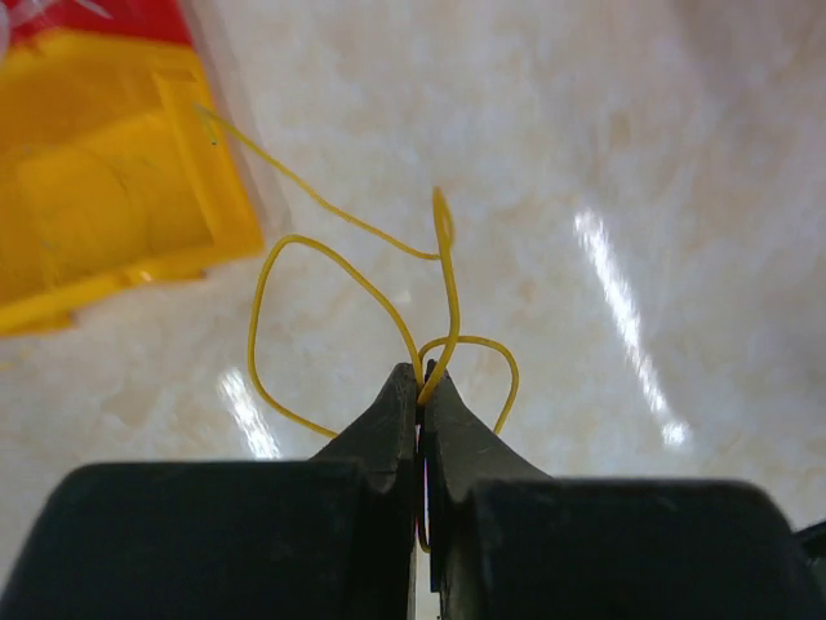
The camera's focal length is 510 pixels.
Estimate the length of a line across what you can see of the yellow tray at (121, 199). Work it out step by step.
True size ≈ 11.9 cm
Edge pixels: (41, 35), (131, 286)
Apparent size = √((131 - 41)² + (286 - 35)²) = 267 px
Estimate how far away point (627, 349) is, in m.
0.303
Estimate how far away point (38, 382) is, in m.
0.319
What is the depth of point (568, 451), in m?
0.310
